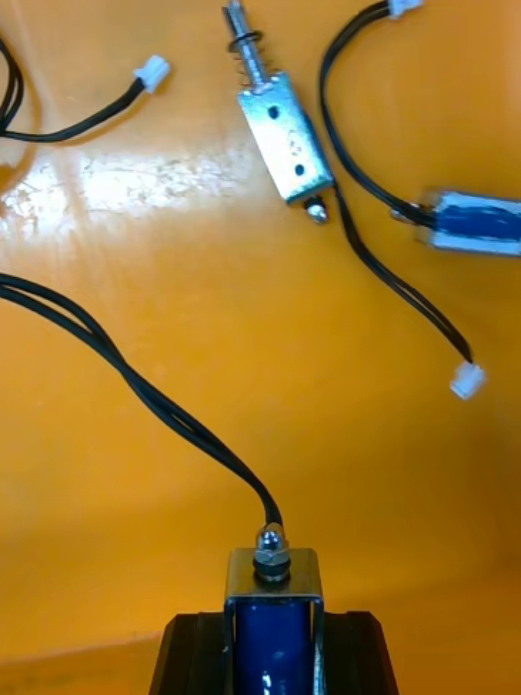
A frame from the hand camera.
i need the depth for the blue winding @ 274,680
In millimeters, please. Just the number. 95
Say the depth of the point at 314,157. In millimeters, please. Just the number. 142
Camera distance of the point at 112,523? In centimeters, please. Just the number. 19.1
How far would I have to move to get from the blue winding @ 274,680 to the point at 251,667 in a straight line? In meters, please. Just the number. 0.005
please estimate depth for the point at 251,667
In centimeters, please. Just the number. 9.5
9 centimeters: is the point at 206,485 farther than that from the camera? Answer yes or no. yes
